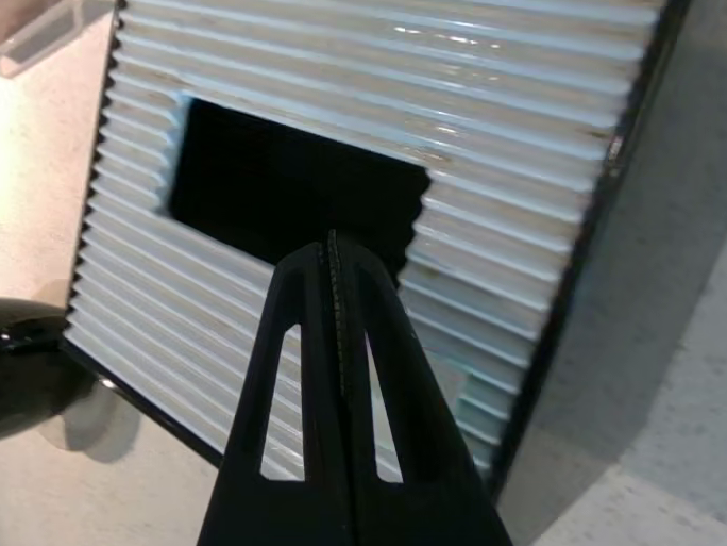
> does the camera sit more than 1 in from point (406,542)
yes
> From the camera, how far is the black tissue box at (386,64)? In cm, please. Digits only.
13.1
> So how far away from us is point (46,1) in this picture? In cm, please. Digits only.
41.7
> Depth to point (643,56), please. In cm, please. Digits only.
10.8
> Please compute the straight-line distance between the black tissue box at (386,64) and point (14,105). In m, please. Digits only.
0.429
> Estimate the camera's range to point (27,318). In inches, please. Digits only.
14.5
